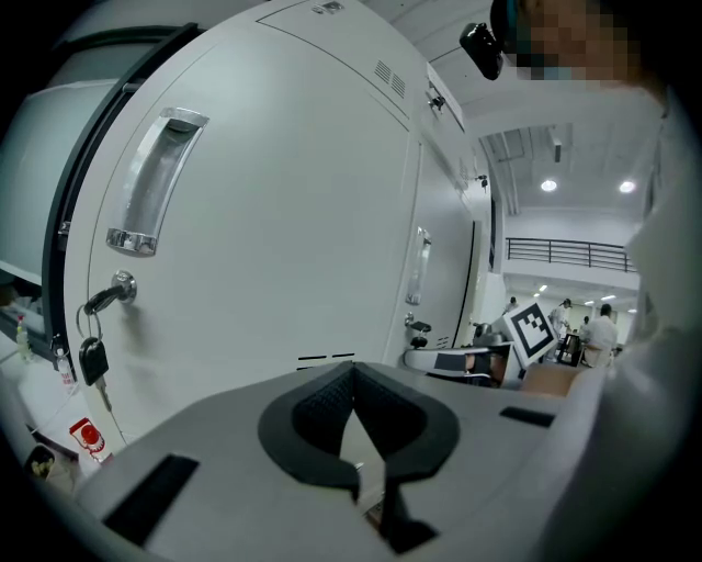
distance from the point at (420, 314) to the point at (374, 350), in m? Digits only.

0.103

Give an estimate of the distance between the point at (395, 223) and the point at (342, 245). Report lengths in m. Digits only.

0.082

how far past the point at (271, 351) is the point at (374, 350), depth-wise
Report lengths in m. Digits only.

0.072

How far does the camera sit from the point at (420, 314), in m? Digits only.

0.249

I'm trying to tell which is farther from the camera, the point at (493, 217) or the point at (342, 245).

point at (493, 217)

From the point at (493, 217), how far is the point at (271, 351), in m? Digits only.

7.080

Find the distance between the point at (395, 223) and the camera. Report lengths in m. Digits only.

0.190

